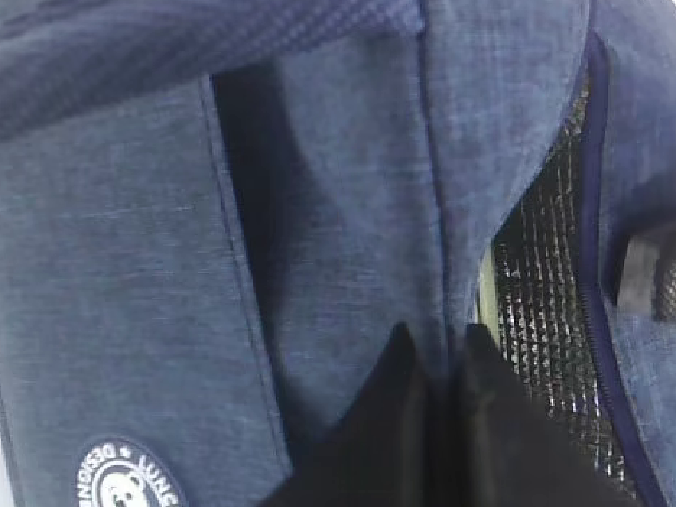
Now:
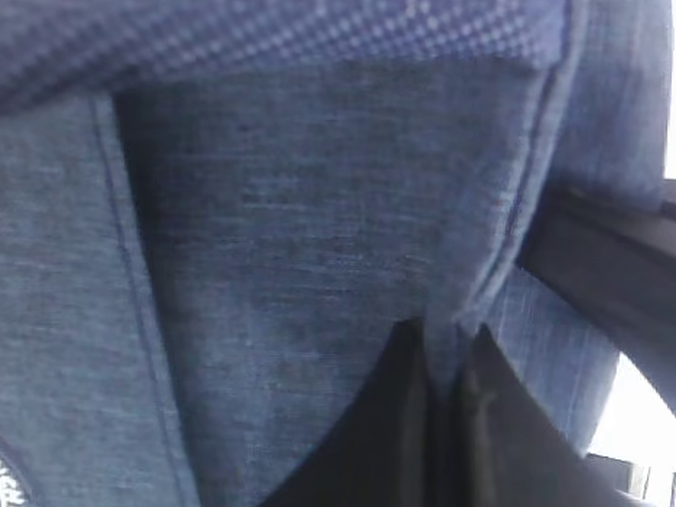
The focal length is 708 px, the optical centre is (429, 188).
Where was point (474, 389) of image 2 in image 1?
on the gripper
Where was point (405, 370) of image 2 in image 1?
on the gripper
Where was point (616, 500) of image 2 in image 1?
on the gripper
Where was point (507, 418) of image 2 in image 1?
on the gripper
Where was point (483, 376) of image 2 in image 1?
on the gripper
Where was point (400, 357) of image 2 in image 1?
on the gripper
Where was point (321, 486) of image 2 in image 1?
on the gripper
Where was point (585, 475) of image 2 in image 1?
on the gripper
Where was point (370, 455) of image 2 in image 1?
on the gripper
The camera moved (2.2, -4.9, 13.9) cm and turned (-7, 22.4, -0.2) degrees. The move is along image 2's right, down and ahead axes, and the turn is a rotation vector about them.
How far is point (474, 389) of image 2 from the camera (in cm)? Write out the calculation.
Same point in image 1: it moves with the camera, so can't triangulate
Estimated depth ≈ 9.3 cm
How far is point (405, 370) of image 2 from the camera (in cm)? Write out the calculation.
Same point in image 1: it moves with the camera, so can't triangulate
Estimated depth ≈ 9.8 cm
